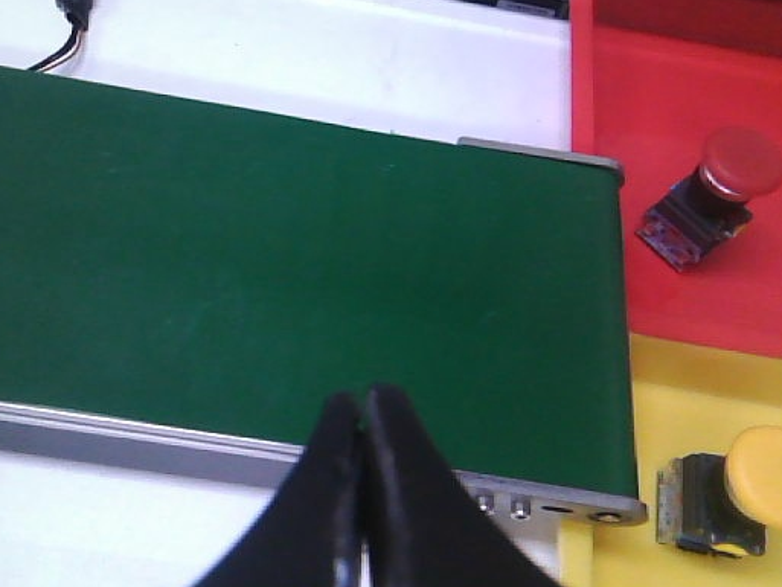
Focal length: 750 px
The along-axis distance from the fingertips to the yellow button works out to 12.8 cm.
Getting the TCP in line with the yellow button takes 13.5 cm to the right and 10.8 cm down.
